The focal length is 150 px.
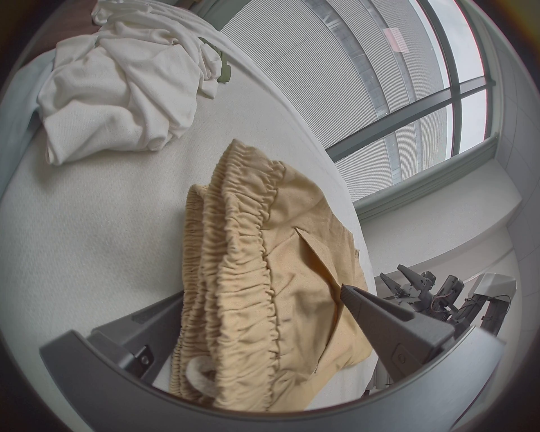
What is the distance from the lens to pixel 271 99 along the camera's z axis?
375 mm

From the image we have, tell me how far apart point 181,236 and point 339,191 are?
27.68 inches

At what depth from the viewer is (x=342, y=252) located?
0.23 meters

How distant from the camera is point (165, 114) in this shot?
0.246 ft

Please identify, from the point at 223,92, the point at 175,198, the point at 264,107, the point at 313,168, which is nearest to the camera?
the point at 175,198

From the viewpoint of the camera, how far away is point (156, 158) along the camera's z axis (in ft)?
0.27

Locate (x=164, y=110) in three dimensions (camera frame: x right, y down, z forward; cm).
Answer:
(-7.3, -7.3, 7.3)

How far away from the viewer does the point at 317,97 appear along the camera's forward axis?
88.6cm

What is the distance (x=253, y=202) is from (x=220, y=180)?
1.9 cm

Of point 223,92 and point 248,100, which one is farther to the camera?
point 248,100

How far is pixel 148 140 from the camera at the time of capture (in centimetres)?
7.0

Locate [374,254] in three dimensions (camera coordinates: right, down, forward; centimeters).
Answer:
(129.7, 47.0, 152.9)

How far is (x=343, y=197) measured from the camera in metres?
0.73

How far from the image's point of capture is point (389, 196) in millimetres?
1383

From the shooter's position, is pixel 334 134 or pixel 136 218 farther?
pixel 334 134

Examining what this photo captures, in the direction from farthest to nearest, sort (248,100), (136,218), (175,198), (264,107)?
(264,107) → (248,100) → (175,198) → (136,218)

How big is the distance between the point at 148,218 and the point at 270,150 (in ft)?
0.66

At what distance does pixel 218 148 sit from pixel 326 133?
4.329 ft

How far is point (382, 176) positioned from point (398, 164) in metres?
0.23

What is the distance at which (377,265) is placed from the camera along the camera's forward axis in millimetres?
1466

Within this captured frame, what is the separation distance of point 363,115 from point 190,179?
1487mm

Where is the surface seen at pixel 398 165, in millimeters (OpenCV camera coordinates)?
(1406, -553, 1199)

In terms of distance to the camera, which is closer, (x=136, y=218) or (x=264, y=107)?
(x=136, y=218)
